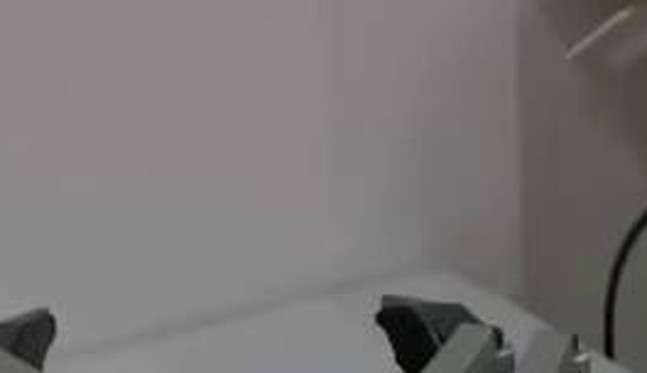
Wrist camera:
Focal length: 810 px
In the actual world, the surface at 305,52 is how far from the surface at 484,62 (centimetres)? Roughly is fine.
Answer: 15
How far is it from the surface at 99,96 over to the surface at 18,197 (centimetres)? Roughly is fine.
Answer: 9
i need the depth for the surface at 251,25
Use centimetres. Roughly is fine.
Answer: 59
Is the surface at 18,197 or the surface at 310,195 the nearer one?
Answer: surface at 18,197
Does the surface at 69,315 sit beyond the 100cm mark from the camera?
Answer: no
